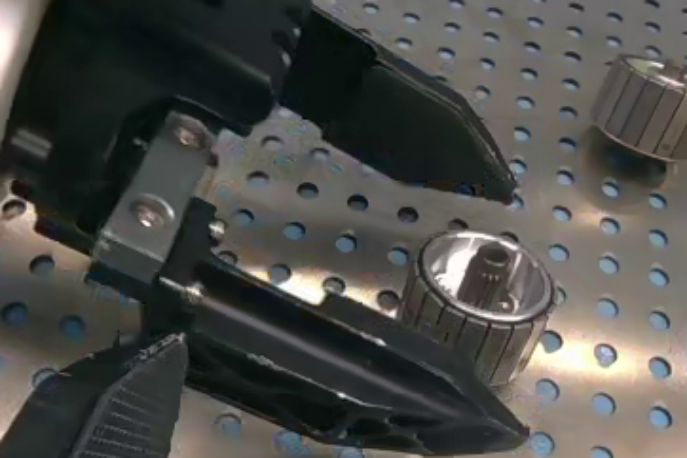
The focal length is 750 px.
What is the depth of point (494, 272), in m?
0.181
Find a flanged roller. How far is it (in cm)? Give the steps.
Location: (655, 109)
Opposite edges: (635, 151), (677, 64)
Span in pixels = √((677 - 635)² + (151 - 64)²) = 97 px
True span ≈ 3.2 cm
Depth = focal length × true span / span in pixels = 750 × 3.2 / 97 = 24.7 cm
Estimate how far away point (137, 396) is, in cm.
8.6
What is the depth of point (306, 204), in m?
0.224
